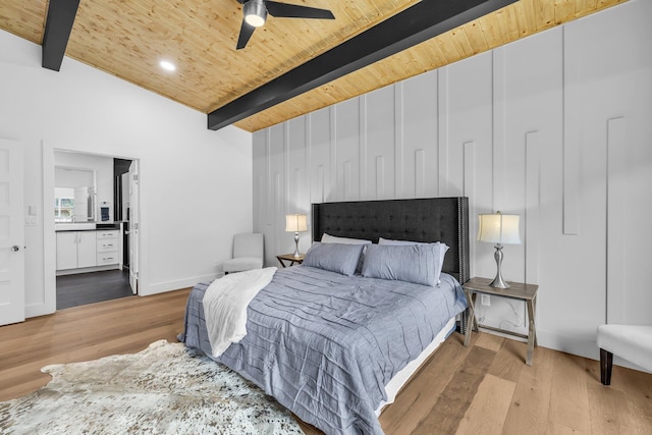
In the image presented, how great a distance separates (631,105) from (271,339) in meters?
3.25

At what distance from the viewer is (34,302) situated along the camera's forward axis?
3.52 meters

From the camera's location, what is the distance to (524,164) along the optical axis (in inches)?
106

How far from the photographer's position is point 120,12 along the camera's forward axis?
2.94 meters

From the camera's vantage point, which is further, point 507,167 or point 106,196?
point 106,196

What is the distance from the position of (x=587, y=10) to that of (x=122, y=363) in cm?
483

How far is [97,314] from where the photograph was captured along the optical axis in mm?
3582

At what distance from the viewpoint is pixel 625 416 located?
5.78ft

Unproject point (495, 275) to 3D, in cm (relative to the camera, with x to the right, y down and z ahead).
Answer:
(169, 58, 284)

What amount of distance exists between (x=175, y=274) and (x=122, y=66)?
3.12 metres

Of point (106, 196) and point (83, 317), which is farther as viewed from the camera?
point (106, 196)

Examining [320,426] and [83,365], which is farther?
[83,365]

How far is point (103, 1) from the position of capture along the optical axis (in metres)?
2.81

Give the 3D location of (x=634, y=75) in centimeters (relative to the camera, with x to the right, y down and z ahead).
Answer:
(242, -111, 224)

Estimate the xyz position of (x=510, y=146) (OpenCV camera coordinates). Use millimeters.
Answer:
(1793, -692, 2768)

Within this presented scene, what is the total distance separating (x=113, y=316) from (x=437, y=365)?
12.2ft

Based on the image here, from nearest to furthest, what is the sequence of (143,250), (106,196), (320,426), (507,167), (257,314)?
1. (320,426)
2. (257,314)
3. (507,167)
4. (143,250)
5. (106,196)

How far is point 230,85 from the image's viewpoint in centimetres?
403

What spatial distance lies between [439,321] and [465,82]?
242cm

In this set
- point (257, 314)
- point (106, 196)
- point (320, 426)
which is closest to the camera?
point (320, 426)

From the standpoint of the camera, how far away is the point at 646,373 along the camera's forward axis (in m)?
2.22

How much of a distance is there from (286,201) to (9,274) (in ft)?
11.6

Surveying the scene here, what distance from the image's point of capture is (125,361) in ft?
7.88
